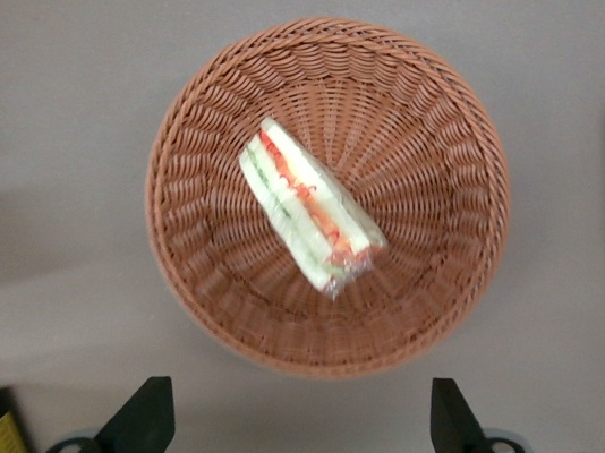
Question: How much up-down offset separates the basket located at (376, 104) from the TCP's approach line in the tool frame?
Answer: 133mm up

Question: What advance is still needed to bring the fingertips level with the basket?
Answer: ~230mm

Question: What side-to-side motion aligns the claw with the basket?
Answer: 45mm right

